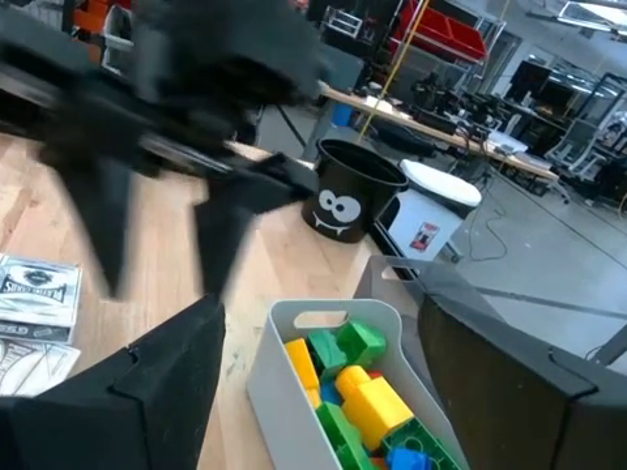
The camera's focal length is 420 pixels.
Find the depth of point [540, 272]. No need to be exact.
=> 3.5 meters from the camera.
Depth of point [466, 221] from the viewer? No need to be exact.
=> It's roughly 3.8 meters from the lens.
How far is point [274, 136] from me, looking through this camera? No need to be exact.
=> The camera is 3.4 meters from point [274, 136].
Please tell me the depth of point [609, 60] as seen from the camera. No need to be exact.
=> Estimated at 5.2 meters.
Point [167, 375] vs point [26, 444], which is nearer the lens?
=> Point [26, 444] sits closer.
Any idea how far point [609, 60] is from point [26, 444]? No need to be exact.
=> That's roughly 6.6 meters.
